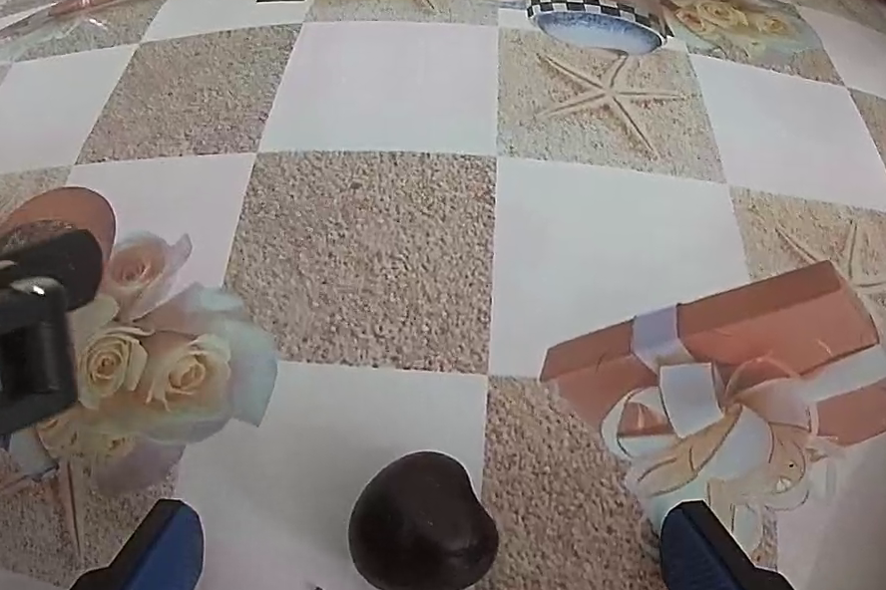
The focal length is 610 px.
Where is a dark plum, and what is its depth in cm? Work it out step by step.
Position in the image: (422, 524)
Edge pixels: (354, 566), (478, 499)
Size in the image = √((478 - 354)² + (566 - 499)²) = 141 px
Actual size ≈ 2.5 cm
Depth = focal length · actual size / size in the image = 610 · 2.5 / 141 = 10.8 cm
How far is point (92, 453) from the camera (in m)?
0.13
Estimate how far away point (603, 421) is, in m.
0.12
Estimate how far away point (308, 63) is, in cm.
17.7
